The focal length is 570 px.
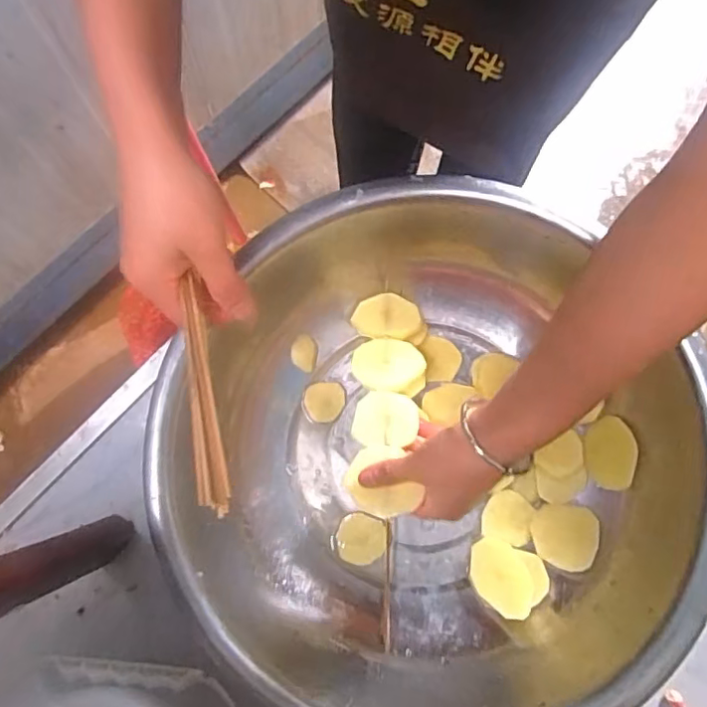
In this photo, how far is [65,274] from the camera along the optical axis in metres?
0.995

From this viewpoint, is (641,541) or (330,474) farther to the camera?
(330,474)

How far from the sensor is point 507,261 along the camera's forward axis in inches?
19.55

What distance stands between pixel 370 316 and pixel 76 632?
0.367 meters

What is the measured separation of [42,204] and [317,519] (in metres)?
0.676

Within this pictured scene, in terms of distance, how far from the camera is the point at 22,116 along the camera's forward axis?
714 mm

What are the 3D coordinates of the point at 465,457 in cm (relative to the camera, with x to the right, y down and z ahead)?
(7.4, 6.9, 37.3)

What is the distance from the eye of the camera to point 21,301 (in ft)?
3.176

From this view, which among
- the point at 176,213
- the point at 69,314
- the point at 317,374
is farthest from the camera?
the point at 69,314

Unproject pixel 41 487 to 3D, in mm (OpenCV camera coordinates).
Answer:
(-281, 121, 505)

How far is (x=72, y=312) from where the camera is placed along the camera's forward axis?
1.088 meters

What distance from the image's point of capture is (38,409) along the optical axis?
111.6cm

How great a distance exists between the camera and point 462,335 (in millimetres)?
509

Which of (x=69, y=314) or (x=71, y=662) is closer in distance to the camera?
(x=71, y=662)

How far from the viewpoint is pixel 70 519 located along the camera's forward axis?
49.4 cm

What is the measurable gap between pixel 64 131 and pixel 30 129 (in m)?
0.053

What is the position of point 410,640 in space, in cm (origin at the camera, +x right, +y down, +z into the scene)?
(4.6, 23.3, 45.5)

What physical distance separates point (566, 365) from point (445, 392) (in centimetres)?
17.9

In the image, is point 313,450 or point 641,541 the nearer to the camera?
point 641,541

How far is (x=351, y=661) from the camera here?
449 millimetres

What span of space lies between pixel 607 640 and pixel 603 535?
77mm

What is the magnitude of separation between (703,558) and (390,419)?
0.229m

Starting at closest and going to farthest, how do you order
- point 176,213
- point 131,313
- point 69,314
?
point 176,213
point 131,313
point 69,314
